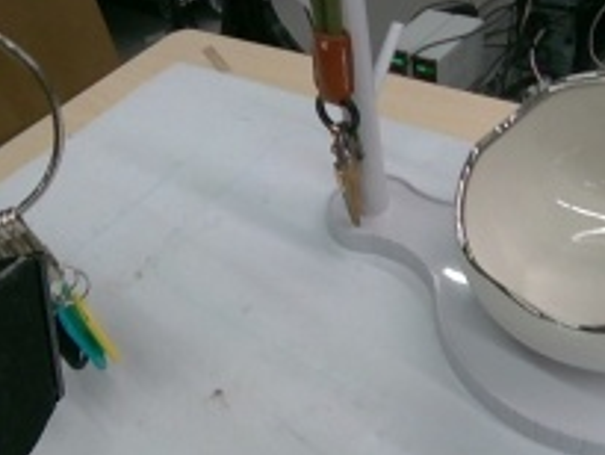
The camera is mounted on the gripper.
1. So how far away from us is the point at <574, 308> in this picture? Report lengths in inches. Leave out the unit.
12.5
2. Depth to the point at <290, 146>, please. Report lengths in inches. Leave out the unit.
19.2
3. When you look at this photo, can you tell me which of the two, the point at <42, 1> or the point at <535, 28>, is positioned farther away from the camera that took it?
point at <42, 1>
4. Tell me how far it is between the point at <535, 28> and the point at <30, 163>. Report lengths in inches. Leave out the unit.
53.7
